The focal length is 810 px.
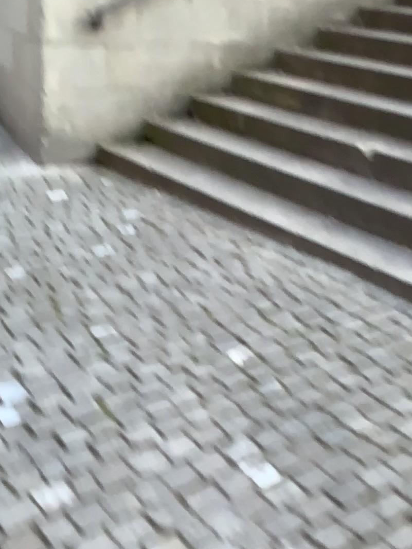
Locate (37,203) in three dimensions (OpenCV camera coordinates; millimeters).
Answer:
(-948, -401, 4592)

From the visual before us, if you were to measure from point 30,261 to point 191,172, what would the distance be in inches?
51.8

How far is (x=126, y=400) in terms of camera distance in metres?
2.61

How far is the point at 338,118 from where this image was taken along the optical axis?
496 cm

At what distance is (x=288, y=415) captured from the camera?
8.34 ft

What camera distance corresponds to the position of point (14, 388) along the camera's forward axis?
2669 mm

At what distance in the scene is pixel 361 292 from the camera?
3471mm

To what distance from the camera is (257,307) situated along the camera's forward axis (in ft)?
10.9

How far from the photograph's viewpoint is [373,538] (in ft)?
6.60

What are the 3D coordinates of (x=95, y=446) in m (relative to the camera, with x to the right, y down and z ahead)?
(-0.32, 0.50, 2.37)

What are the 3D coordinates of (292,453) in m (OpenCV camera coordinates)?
(0.25, 0.52, 2.35)

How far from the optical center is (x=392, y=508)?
212 cm

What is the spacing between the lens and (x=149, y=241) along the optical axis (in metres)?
4.08

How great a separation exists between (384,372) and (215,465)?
814 mm
